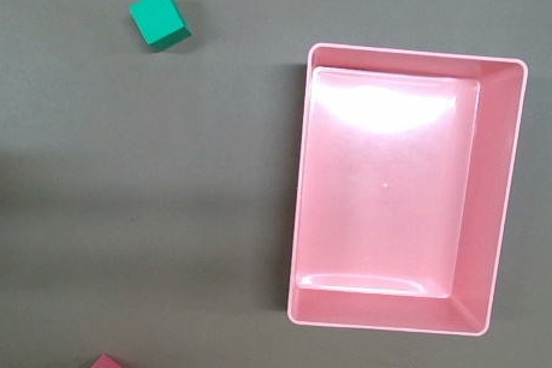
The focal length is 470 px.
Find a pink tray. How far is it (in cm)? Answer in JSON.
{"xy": [499, 195], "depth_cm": 54.5}
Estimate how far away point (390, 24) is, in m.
0.595
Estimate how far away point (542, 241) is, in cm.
64.2
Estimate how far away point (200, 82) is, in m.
0.607
